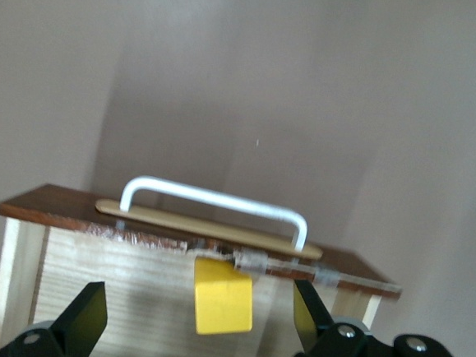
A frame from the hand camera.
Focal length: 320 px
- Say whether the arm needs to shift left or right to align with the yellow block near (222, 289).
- Right
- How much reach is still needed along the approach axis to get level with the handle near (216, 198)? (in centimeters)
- 11.2 centimeters
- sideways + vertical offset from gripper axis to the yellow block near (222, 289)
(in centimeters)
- Right 1.2 centimeters, then down 4.7 centimeters
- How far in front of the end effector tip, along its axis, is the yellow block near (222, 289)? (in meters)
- 0.089 meters
